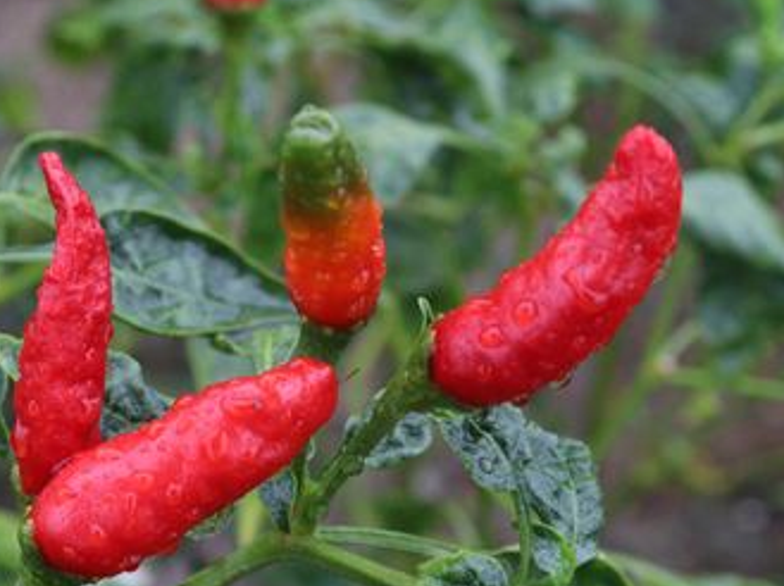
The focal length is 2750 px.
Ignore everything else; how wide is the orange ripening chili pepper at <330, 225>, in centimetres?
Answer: 1.1 centimetres
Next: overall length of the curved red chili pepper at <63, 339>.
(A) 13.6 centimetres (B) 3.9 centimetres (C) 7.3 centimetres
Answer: B
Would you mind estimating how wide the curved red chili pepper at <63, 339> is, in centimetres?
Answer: 1.0 centimetres
